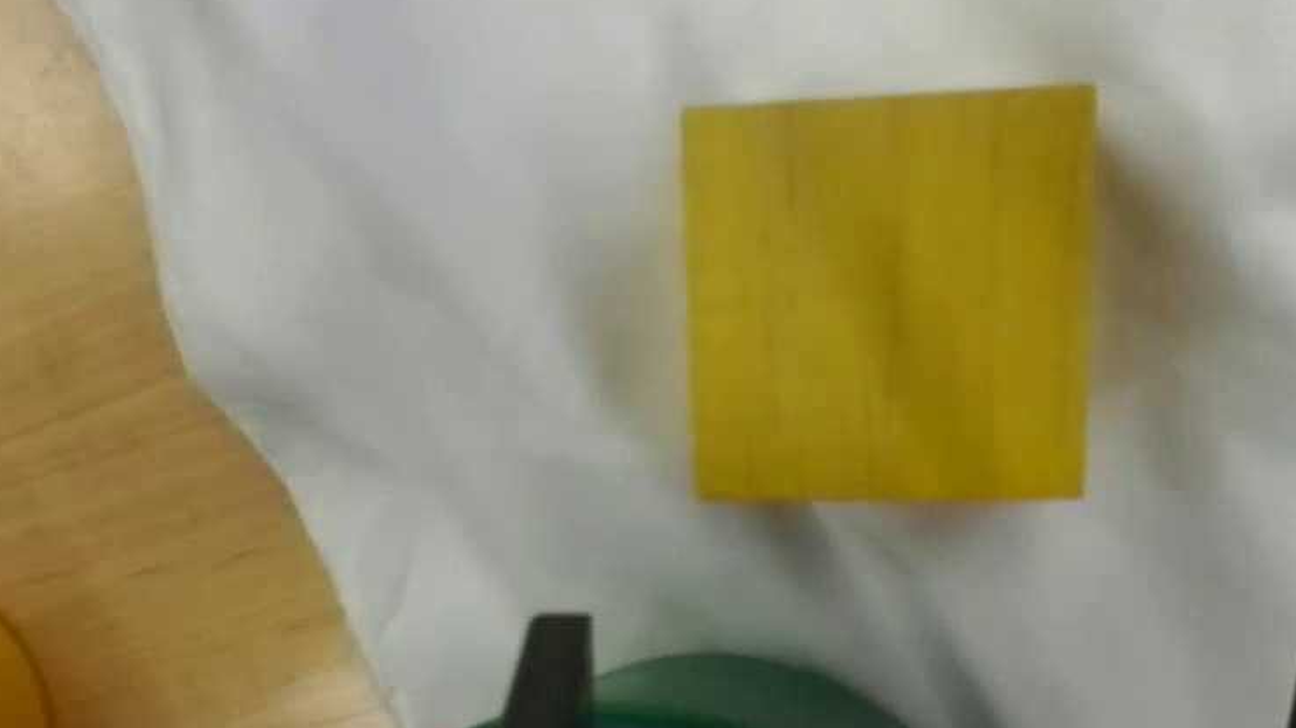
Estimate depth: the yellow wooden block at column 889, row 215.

16.0 centimetres

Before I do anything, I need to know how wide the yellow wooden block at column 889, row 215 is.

5.1 centimetres

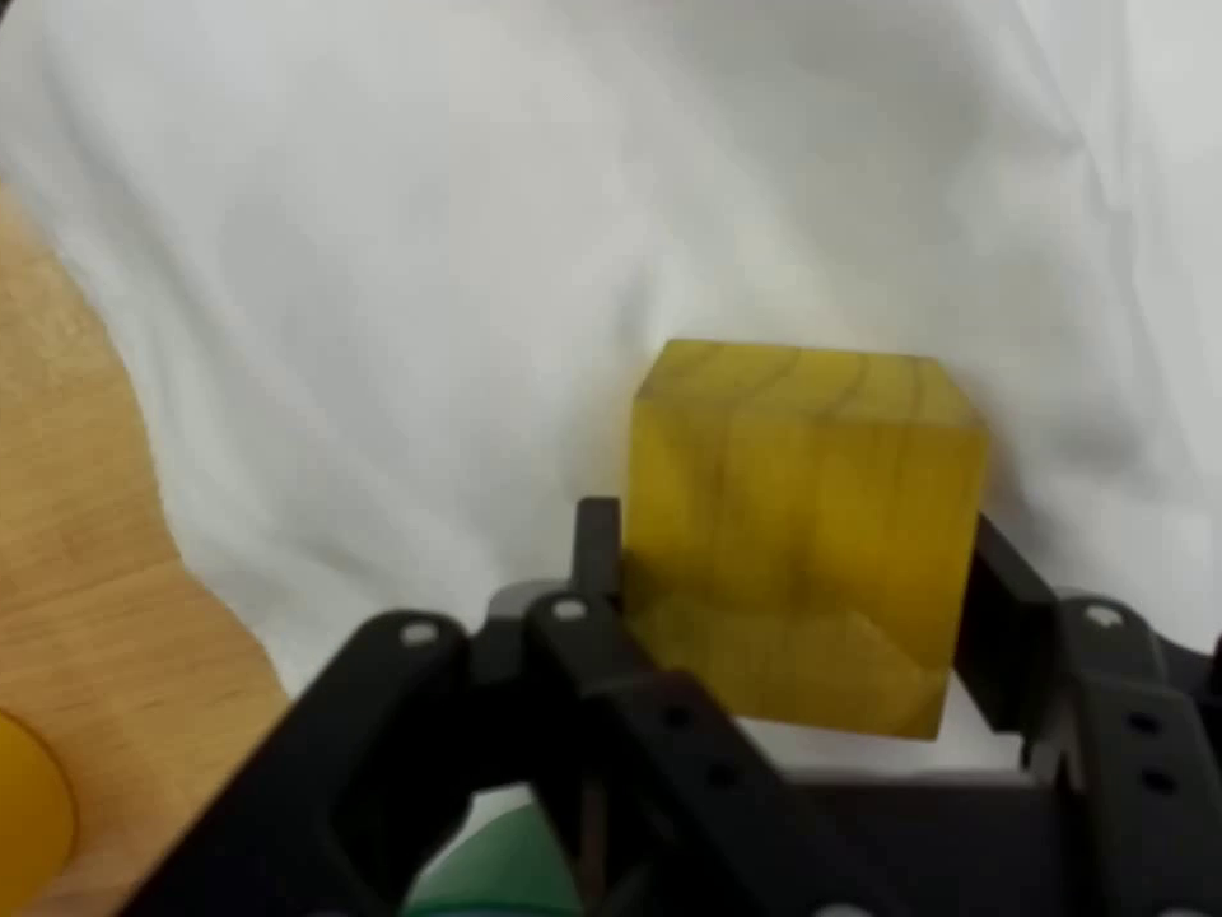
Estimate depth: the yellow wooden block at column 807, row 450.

14.1 centimetres

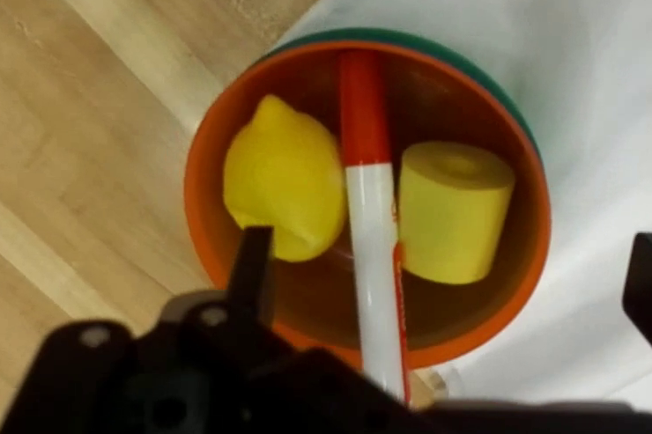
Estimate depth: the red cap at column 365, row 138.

21.2 centimetres

